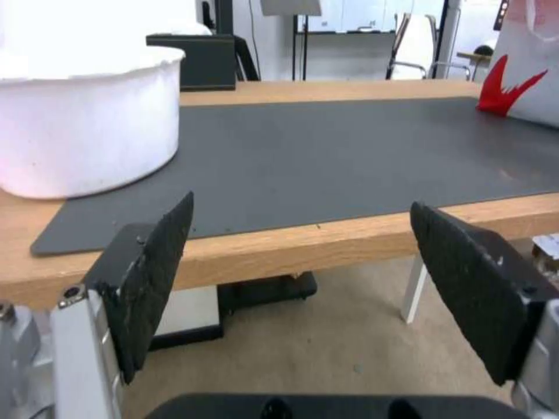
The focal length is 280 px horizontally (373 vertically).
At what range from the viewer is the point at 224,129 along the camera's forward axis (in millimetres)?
458

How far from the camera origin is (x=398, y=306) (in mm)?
1321

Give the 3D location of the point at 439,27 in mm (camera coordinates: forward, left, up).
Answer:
(3136, -1778, 1524)

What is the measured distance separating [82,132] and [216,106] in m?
0.337

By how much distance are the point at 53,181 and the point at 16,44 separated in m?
0.654

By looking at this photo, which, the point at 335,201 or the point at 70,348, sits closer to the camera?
the point at 70,348

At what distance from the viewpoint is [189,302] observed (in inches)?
43.41

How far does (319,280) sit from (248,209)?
1205 millimetres

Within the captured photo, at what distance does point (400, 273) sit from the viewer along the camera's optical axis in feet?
4.902

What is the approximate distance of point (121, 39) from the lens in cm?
72.8

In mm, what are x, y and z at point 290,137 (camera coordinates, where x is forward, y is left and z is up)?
(436, -17, 84)

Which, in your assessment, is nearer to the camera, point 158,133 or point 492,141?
point 158,133

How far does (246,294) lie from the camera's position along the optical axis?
127.7 cm

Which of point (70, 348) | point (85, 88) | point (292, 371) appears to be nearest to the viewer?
point (70, 348)

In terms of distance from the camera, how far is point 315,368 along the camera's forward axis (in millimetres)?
1078

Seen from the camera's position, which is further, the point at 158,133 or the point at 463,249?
the point at 158,133

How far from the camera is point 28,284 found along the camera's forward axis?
212mm

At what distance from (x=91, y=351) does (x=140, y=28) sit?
82.5cm

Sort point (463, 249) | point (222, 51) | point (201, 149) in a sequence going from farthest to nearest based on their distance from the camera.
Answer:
1. point (222, 51)
2. point (201, 149)
3. point (463, 249)

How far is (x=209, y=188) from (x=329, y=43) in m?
3.112

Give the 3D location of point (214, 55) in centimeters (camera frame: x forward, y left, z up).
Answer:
(66.9, 15.4, 27.5)

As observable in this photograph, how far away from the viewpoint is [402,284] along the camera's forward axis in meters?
1.431

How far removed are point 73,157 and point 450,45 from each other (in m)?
3.840
